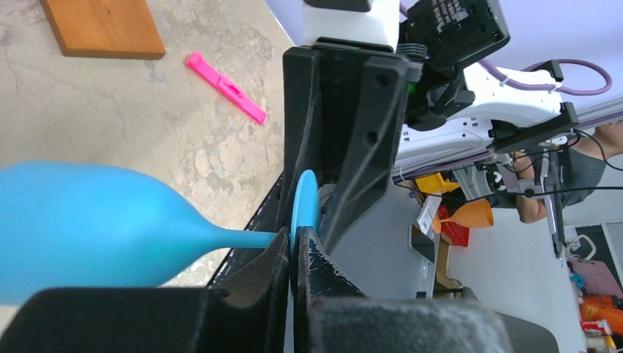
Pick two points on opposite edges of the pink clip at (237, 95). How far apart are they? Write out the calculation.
True size ~ 15.9 cm
Edge pixels: (189, 56), (265, 118)
Apparent size = sqrt((265 - 189)**2 + (118 - 56)**2) = 98 px
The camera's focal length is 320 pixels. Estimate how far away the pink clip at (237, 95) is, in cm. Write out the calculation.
Depth = focal length * true size / apparent size = 320 * 15.9 / 98 = 51.9 cm
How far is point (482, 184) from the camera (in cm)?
133.7
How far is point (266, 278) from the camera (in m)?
0.09
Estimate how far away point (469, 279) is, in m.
2.54
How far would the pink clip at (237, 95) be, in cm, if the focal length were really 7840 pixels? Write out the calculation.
Depth = focal length * true size / apparent size = 7840 * 15.9 / 98 = 1272.0 cm
